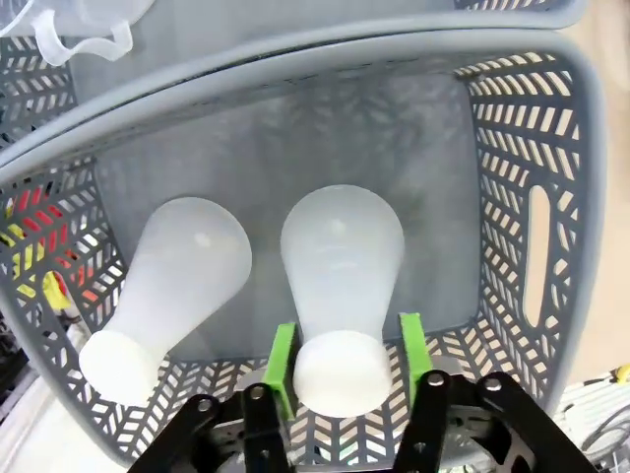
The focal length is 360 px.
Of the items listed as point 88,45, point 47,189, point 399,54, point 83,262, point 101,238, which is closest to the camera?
point 399,54

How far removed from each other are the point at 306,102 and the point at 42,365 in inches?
9.53

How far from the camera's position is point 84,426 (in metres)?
0.191

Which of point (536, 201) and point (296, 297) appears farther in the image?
point (536, 201)

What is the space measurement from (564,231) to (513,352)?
0.357ft

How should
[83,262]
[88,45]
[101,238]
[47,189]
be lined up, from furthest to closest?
[101,238] > [83,262] > [47,189] > [88,45]

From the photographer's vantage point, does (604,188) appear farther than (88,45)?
No

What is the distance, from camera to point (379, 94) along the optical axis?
21.1 centimetres

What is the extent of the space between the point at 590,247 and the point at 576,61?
75 mm

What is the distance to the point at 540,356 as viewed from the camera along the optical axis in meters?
0.167

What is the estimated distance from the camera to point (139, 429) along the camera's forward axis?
0.758ft

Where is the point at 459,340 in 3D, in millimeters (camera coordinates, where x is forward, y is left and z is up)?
(269, -116, -80)

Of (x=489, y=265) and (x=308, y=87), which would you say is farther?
(x=489, y=265)

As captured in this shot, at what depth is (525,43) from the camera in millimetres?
90

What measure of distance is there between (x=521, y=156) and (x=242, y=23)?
0.183m

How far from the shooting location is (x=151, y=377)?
0.477 ft

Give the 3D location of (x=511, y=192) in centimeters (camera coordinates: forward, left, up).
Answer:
(18.5, -11.2, 2.9)

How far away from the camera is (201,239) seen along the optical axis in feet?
0.707

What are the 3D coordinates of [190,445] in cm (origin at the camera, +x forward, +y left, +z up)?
(8.4, 3.5, -5.7)

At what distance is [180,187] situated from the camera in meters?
0.244

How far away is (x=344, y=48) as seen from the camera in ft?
0.310

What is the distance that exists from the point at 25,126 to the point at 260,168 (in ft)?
0.558

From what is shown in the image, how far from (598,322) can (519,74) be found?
297 millimetres
